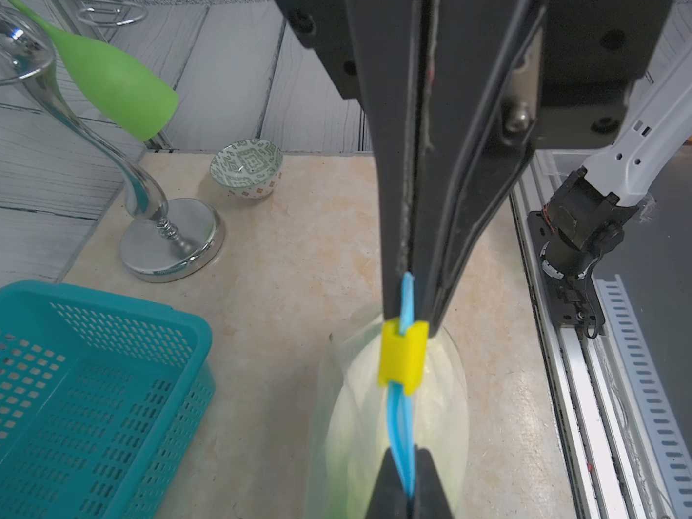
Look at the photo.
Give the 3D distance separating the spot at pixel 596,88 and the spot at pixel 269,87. 60.7 centimeters.
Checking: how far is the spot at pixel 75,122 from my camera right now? 41.0 centimeters.
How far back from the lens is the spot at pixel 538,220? 46.5 centimeters.
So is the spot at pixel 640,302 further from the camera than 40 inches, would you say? No.
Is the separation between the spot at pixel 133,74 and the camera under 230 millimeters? No.
